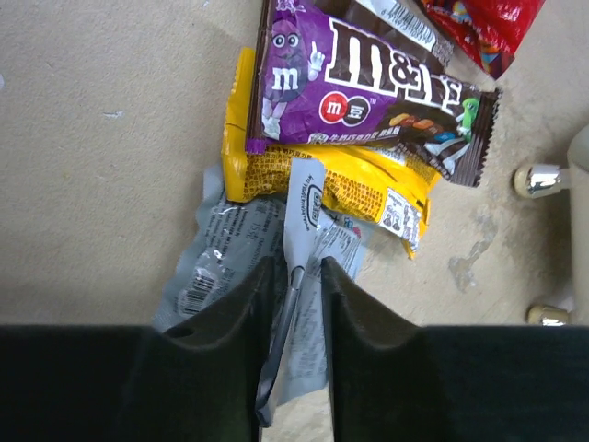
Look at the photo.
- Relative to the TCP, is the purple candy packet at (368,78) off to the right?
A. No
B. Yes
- B
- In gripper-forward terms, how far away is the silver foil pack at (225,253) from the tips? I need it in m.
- 0.006 meters.
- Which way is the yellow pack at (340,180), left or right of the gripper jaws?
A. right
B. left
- A
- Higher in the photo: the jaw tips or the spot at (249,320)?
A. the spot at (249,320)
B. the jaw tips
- B
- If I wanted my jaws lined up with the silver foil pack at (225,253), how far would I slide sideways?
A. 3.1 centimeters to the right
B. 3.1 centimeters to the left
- B
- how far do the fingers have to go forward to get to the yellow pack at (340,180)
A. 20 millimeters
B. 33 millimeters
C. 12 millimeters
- B
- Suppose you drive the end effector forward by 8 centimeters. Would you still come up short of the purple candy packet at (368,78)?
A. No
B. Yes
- A
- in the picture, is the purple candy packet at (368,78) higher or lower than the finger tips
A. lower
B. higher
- B
